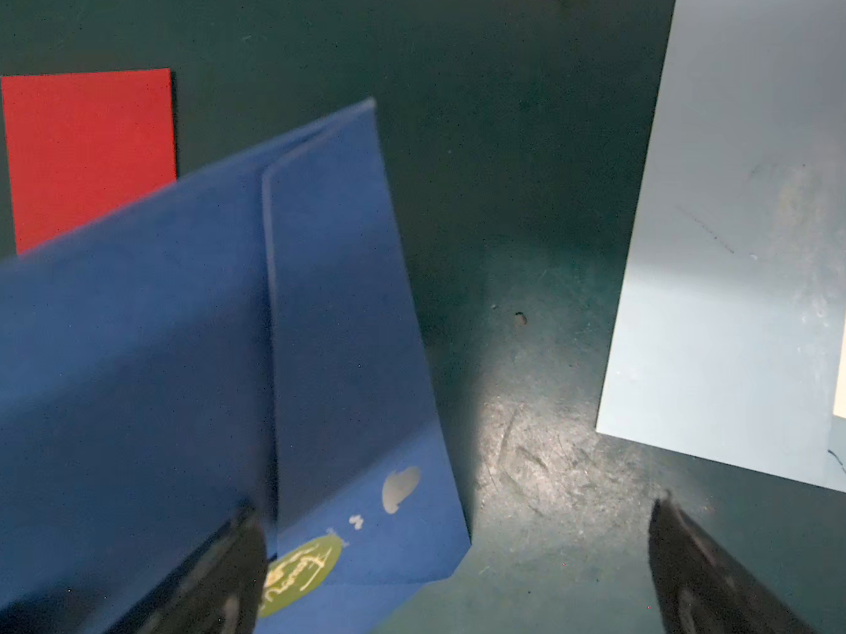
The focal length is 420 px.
<question>Please report the left/right offset of the red envelope located at 86,124 from the gripper.
a: right by 20.1 centimeters b: left by 20.1 centimeters</question>
<answer>b</answer>
<question>What left-right and up-down translation of the end effector aligns it with the gold seal sticker located at 301,569, leaving depth alone?
a: left by 4.3 centimeters, then up by 3.3 centimeters b: right by 4.3 centimeters, then up by 3.3 centimeters c: right by 4.3 centimeters, then down by 3.3 centimeters d: left by 4.3 centimeters, then down by 3.3 centimeters</question>
<answer>d</answer>
<question>By how much, and which way, is the blue envelope located at 11,403 off to the side of the gripper?
a: right by 5.5 centimeters b: left by 5.5 centimeters</question>
<answer>b</answer>
<question>Distance of the gold seal sticker located at 301,569 from the lens?
a: 12.2 centimeters b: 6.0 centimeters c: 8.5 centimeters</question>
<answer>a</answer>
<question>What's the approach distance from the fingertips to the red envelope located at 86,124?
a: 18.3 centimeters b: 76.5 centimeters c: 37.4 centimeters</question>
<answer>a</answer>
<question>Along the gripper frame's vertical axis, how far is the blue envelope located at 11,403 from where the gripper points?
a: up by 5.3 centimeters b: down by 5.3 centimeters</question>
<answer>a</answer>
<question>Looking through the wrist camera, do I go up or down to face the red envelope located at 86,124 head-on?
a: up b: down</question>
<answer>a</answer>
